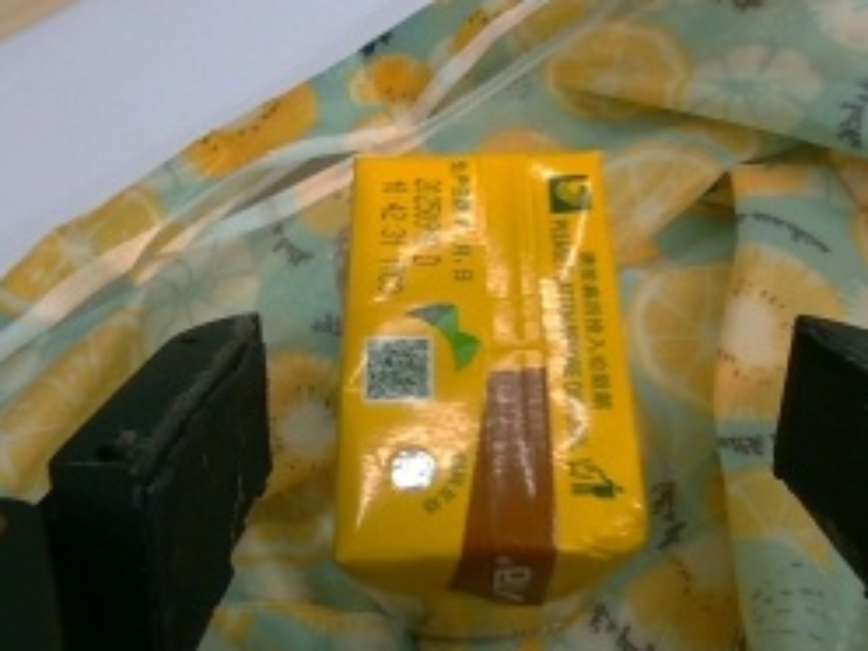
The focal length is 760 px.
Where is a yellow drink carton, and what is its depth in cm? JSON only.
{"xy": [488, 369], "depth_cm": 10.6}
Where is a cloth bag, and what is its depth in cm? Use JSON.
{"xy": [799, 120], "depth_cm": 19.9}
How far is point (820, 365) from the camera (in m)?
0.092
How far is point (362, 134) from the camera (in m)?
0.235
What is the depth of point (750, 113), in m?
0.209
